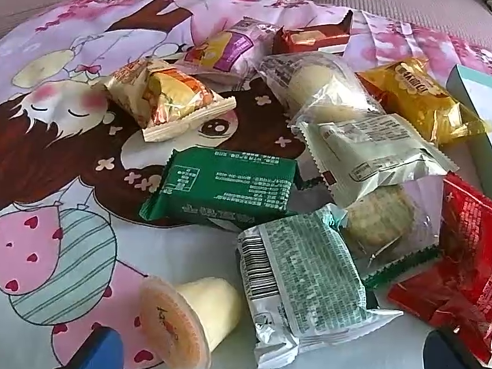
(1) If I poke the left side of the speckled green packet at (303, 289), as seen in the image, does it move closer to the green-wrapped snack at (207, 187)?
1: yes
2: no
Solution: 2
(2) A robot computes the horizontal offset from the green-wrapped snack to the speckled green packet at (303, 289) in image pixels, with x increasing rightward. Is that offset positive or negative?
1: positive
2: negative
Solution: 1
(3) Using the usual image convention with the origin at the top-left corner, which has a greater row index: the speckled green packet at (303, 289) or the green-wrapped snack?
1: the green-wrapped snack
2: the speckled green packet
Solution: 2
